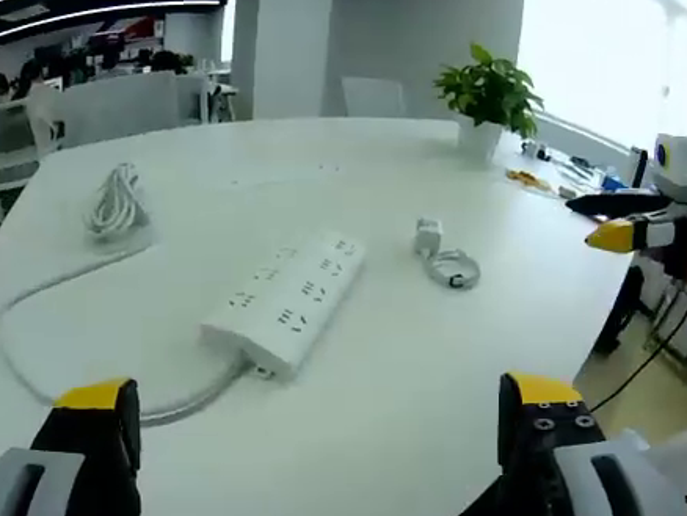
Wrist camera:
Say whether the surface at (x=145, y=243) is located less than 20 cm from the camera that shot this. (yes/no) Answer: No.
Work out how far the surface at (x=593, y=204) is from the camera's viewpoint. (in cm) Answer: 30.4 cm.
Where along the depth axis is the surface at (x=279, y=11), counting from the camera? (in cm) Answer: 215.8 cm.
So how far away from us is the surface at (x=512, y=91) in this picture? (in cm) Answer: 79.9 cm.
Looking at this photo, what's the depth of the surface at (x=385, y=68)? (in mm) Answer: 2844 mm.
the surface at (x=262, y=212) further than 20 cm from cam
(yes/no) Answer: Yes.
